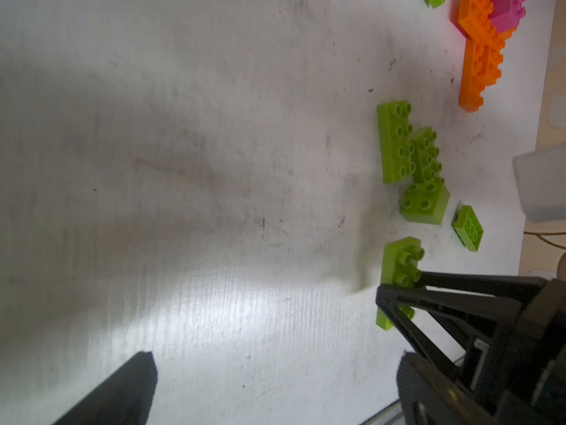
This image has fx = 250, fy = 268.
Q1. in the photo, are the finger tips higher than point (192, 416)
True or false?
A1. true

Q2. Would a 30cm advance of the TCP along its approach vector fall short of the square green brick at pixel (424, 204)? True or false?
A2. false

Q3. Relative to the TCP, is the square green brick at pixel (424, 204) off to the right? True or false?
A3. true

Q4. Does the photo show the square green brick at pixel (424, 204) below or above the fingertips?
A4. above

